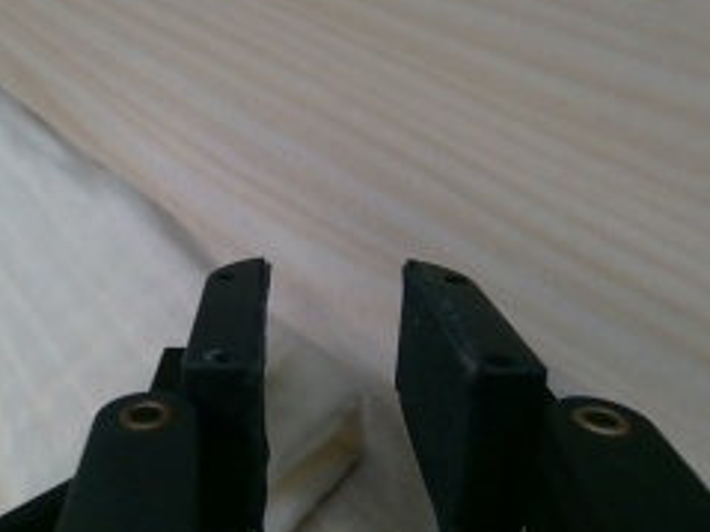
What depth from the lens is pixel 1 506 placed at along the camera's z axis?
0.341ft

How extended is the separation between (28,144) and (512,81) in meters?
0.120

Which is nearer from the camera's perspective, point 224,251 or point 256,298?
point 256,298

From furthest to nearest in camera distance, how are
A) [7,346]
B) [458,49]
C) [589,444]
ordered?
1. [458,49]
2. [7,346]
3. [589,444]

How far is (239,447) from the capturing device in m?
0.071

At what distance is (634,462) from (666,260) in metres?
0.086

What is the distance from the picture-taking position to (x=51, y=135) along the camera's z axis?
5.90 inches

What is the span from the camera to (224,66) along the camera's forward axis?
6.45 inches

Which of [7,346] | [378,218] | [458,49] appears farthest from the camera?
[458,49]

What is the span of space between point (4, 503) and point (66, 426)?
1.7cm

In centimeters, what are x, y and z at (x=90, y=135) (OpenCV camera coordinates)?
(-6.5, -3.2, 15.0)

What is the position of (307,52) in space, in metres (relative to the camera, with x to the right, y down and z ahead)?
(-0.013, -0.056, 0.167)

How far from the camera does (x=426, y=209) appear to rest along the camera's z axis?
144mm

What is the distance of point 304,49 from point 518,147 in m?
0.060

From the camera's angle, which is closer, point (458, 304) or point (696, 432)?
point (458, 304)

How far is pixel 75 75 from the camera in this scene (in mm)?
160

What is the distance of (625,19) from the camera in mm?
178

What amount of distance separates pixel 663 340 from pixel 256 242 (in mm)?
82

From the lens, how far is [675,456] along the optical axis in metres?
0.067

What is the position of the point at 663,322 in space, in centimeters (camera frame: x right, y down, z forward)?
(5.9, 1.1, 13.3)

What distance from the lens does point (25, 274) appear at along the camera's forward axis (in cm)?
13.0

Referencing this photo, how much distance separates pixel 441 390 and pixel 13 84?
0.460 ft

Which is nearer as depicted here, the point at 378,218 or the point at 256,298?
the point at 256,298
